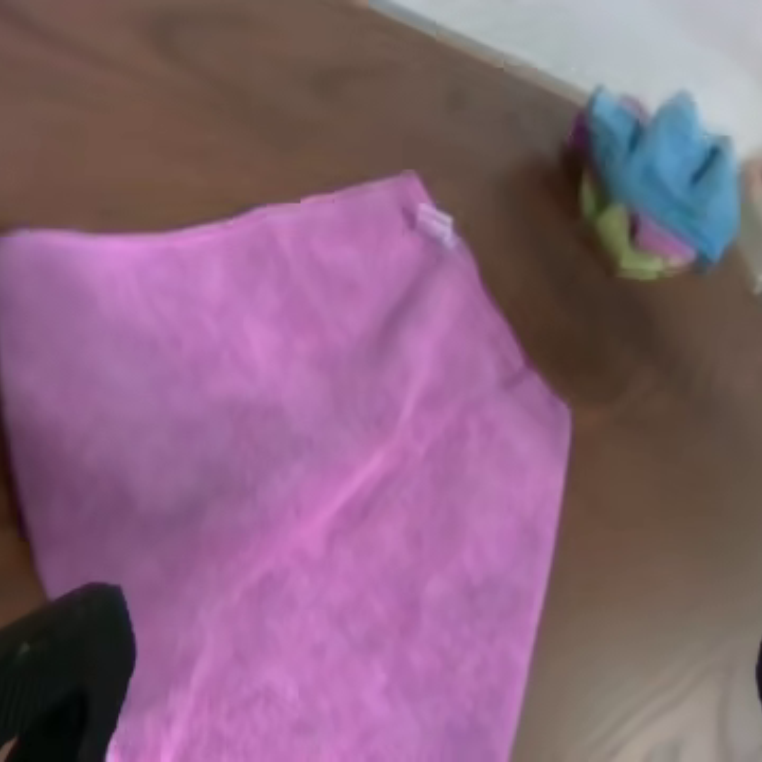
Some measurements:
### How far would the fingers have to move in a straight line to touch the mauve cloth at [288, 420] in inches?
7.8

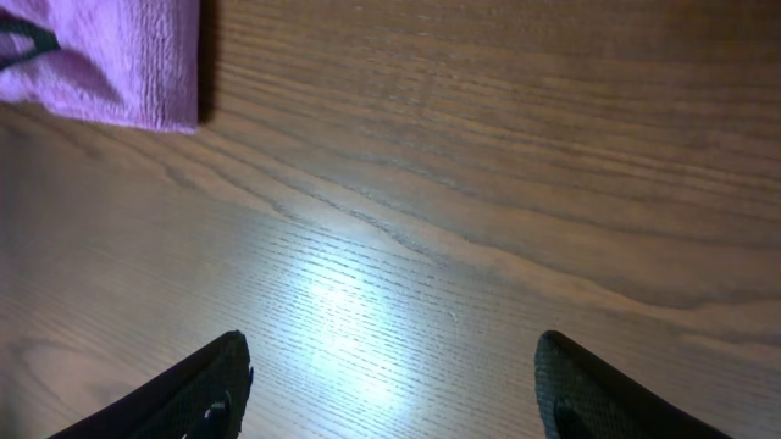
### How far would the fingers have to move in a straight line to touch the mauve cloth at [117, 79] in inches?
10.6

